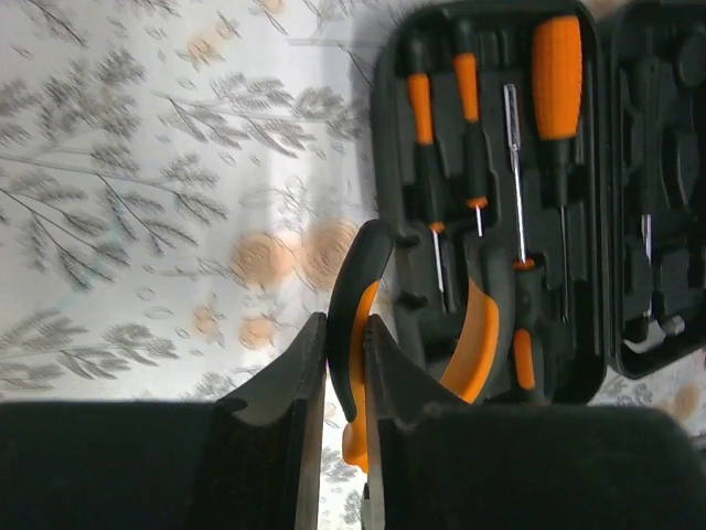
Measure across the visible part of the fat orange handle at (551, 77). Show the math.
Actual size ≈ 2.6 cm
Edges: (533, 77), (581, 77)
Apparent size = 581 - 533 = 48 px
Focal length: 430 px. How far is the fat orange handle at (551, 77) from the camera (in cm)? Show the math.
Distance = focal length × actual size / apparent size = 430 × 2.6 / 48 = 23.3 cm
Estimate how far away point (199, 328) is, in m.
0.213
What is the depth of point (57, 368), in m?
0.191
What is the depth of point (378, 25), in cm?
22.3
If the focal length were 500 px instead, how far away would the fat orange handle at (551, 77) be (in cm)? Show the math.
Distance = focal length × actual size / apparent size = 500 × 2.6 / 48 = 27.1 cm
